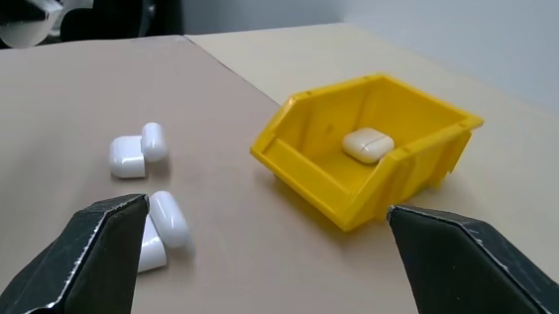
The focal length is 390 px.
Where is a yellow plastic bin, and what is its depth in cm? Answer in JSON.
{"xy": [315, 168], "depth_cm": 29.9}
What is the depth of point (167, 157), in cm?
37.5
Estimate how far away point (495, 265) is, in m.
0.064
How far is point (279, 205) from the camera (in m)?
0.336
